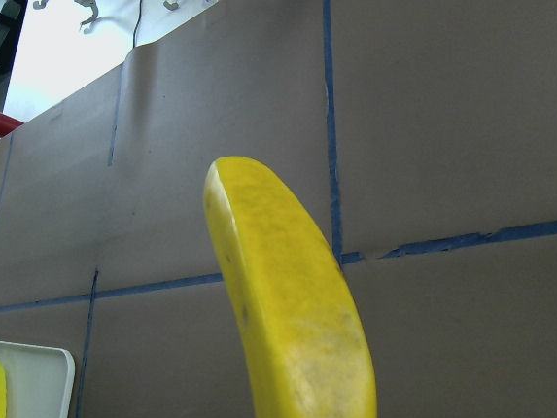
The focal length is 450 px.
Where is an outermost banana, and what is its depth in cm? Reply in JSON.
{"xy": [309, 365], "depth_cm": 11.9}
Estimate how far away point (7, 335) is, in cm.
77.5
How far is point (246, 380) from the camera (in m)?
0.448
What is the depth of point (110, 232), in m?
0.660
